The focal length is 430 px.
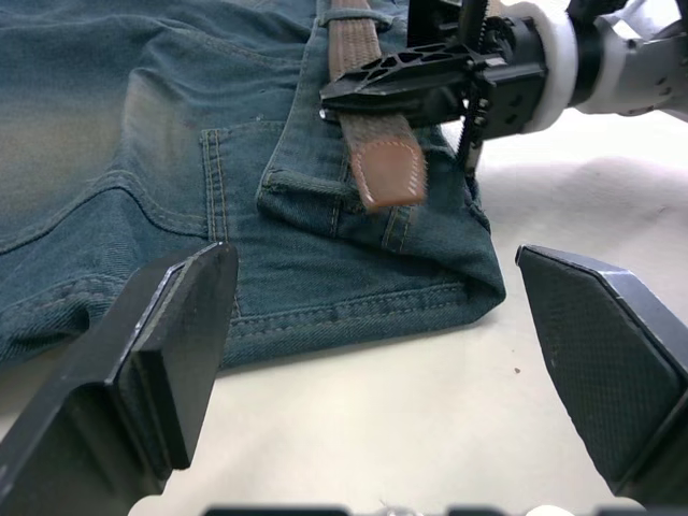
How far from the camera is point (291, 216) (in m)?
0.207

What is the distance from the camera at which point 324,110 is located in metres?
0.223

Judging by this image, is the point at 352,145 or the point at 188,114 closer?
the point at 352,145

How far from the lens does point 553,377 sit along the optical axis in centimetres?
8.9

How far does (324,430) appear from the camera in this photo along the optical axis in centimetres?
17.3

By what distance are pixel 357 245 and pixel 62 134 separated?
0.201 meters

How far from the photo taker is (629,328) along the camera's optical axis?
6.4 centimetres

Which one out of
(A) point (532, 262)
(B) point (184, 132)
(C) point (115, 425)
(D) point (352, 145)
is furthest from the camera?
(B) point (184, 132)

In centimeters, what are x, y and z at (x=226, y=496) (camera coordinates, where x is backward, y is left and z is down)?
(-15.3, 4.2, 8.7)

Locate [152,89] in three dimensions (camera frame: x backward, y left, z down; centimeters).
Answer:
(-29.0, 13.2, -11.6)

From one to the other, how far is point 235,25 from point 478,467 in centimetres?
37.3

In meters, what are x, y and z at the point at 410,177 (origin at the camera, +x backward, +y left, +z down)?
(-0.175, -0.028, -0.033)

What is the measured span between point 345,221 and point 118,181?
0.115 m

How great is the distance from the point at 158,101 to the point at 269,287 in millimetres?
171

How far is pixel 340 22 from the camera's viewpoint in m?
0.297

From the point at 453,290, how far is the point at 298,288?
2.95 inches

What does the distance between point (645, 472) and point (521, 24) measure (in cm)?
20.5

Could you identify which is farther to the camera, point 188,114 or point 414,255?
point 188,114

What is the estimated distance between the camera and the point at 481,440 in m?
0.177

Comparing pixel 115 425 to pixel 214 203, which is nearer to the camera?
pixel 115 425

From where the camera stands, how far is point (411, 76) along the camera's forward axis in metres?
0.201

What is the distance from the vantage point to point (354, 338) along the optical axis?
0.621ft

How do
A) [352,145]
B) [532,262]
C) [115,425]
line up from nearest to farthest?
[115,425], [532,262], [352,145]
